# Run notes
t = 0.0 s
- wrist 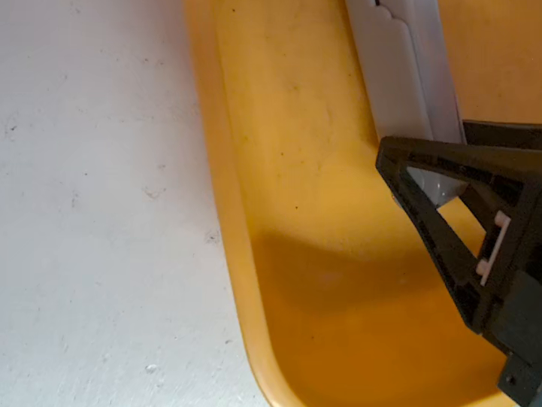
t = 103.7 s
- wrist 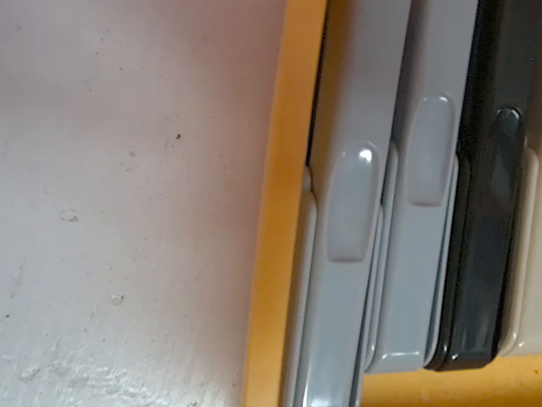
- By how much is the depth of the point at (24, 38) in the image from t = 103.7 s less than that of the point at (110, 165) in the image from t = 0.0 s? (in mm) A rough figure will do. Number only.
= 53
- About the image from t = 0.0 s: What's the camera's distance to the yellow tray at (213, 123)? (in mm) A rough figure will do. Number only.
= 147
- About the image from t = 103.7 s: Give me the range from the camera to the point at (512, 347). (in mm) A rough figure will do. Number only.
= 176
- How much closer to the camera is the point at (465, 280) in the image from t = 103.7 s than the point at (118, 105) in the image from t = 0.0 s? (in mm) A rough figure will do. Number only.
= 44
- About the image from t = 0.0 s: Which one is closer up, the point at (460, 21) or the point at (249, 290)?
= point at (249, 290)
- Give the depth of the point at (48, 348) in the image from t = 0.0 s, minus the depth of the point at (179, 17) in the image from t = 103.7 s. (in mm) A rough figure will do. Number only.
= 50
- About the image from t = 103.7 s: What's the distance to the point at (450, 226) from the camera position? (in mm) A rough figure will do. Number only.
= 164
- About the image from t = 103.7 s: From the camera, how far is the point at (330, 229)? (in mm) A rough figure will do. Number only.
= 150
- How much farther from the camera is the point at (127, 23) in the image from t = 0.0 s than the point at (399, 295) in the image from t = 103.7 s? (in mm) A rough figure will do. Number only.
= 45
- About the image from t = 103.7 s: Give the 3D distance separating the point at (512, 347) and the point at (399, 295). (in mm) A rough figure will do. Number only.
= 54
